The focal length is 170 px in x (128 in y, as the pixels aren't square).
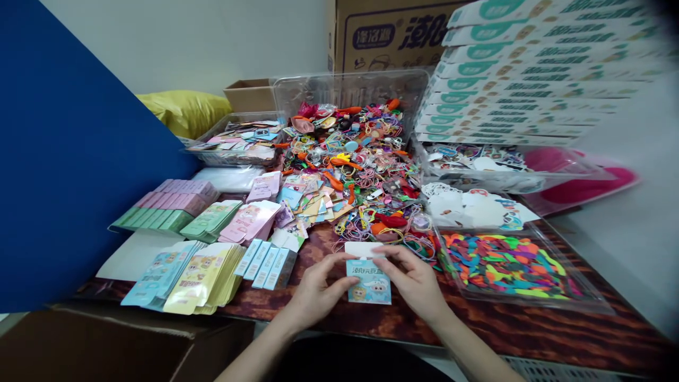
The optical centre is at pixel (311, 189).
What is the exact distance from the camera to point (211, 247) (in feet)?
1.247

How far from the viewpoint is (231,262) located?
34.8cm

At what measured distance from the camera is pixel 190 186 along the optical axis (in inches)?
19.72

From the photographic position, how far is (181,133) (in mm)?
720

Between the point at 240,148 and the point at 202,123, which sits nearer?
the point at 240,148

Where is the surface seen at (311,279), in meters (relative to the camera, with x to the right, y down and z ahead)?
(0.000, 0.178, 0.250)

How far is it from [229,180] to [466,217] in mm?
689

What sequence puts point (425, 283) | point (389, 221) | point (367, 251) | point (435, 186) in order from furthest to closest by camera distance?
point (435, 186)
point (389, 221)
point (367, 251)
point (425, 283)

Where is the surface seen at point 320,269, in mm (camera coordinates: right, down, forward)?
(14, 160, 254)

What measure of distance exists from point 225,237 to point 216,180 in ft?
1.026

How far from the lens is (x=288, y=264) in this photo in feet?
1.163

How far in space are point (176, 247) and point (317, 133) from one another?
0.587 meters

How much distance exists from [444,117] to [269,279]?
25.81 inches

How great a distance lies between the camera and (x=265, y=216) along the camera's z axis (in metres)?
0.423

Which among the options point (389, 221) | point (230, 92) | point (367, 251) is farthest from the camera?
point (230, 92)

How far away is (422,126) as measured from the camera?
1.589 ft

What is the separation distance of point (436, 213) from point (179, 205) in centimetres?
65.6

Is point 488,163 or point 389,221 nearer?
point 389,221

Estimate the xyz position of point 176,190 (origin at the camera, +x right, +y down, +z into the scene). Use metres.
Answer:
(-0.396, 0.002, 0.493)

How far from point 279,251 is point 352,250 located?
0.153 m

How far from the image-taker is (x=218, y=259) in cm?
34.3

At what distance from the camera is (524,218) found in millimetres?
387
